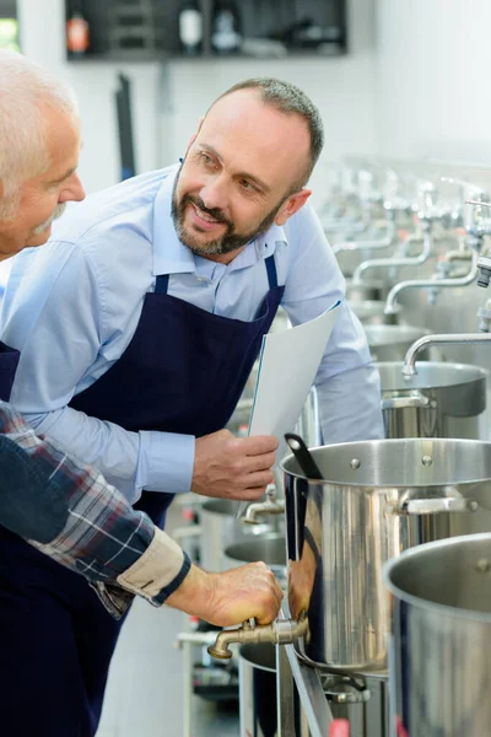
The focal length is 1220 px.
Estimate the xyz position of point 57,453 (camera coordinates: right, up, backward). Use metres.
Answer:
(-0.25, -0.11, -1.60)

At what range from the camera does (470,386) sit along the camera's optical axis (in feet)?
7.66

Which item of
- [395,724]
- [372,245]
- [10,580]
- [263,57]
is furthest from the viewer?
[263,57]

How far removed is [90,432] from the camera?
2.05 m

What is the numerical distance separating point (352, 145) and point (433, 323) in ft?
13.7

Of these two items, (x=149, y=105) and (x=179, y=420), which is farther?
(x=149, y=105)

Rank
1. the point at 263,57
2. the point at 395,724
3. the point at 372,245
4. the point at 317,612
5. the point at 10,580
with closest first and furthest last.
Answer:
the point at 395,724, the point at 317,612, the point at 10,580, the point at 372,245, the point at 263,57

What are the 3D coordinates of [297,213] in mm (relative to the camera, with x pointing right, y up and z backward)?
(102, 304, -2385)

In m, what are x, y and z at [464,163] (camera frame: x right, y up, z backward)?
(0.64, 0.59, -3.54)

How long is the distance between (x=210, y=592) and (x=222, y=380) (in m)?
0.60

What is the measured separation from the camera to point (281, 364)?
196cm

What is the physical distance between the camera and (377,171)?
18.0ft

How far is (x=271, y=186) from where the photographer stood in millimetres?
2084

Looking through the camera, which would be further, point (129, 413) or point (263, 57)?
point (263, 57)

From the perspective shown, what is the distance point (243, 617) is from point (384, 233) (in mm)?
3344

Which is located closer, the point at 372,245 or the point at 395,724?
the point at 395,724

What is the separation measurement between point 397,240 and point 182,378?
8.19 feet

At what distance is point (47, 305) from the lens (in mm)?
2020

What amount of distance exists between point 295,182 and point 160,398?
45 cm

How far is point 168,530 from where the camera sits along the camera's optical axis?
5.28m

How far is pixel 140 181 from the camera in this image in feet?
7.46

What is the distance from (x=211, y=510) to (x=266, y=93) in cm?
140

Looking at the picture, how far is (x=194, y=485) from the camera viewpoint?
212 centimetres
